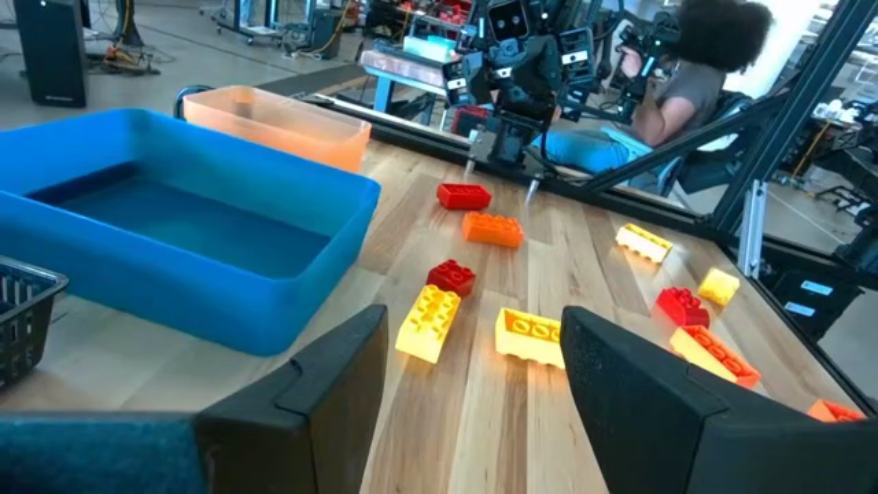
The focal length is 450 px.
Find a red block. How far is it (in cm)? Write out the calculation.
Pixel: (453, 276)
Edge pixels: (433, 269), (472, 285)
Apparent span = sqrt((472 - 433)^2 + (285 - 269)^2) = 42 px
Physical span: about 3.7 cm
Depth = focal length * physical span / apparent span = 450 * 3.7 / 42 = 39.6 cm
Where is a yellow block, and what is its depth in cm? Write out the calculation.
Pixel: (425, 327)
Edge pixels: (407, 314), (448, 330)
Apparent span = sqrt((448 - 407)^2 + (330 - 314)^2) = 44 px
Physical span: about 3.2 cm
Depth = focal length * physical span / apparent span = 450 * 3.2 / 44 = 32.7 cm
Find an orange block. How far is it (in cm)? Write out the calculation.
Pixel: (489, 228)
Edge pixels: (462, 225), (523, 234)
Apparent span = sqrt((523 - 462)^2 + (234 - 225)^2) = 62 px
Physical span: about 7.0 cm
Depth = focal length * physical span / apparent span = 450 * 7.0 / 62 = 50.8 cm
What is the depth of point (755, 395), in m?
0.064
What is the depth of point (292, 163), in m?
0.412
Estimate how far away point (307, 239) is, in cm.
41.4
